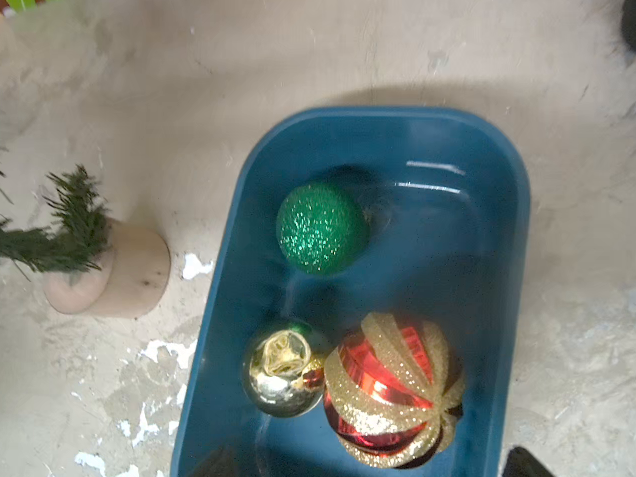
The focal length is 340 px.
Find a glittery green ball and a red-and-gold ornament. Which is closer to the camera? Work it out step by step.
Glittery green ball: at (321, 225), depth ≈ 20.0 cm
Red-and-gold ornament: at (391, 370), depth ≈ 15.7 cm
Comparison: 15.7 < 20.0
Closer to the camera: red-and-gold ornament
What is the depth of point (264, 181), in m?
0.215
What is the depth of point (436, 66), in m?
0.255
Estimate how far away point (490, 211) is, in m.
0.214
